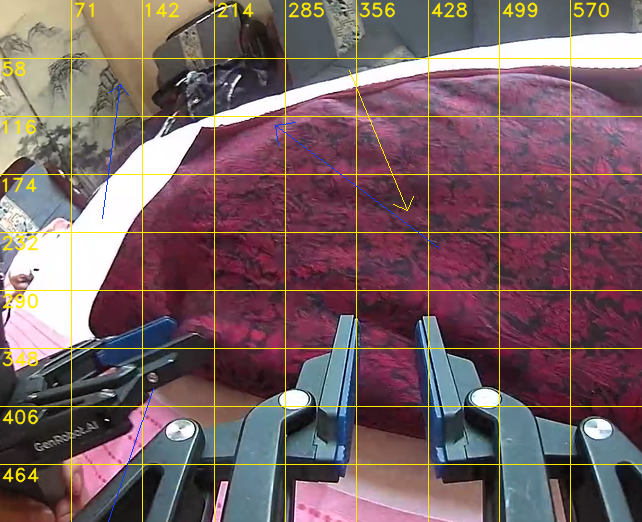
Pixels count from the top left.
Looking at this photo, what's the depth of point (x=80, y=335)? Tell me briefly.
The depth is 32.4 cm.
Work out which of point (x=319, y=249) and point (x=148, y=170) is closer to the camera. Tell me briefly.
The closer one is point (x=319, y=249).
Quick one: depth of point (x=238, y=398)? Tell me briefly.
Close to 20.0 cm.
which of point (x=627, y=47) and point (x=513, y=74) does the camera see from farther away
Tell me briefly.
point (x=627, y=47)
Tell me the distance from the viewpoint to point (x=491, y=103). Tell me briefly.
Looks like 18.6 cm.
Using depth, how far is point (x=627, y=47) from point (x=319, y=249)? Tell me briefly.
I get 43.1 cm.
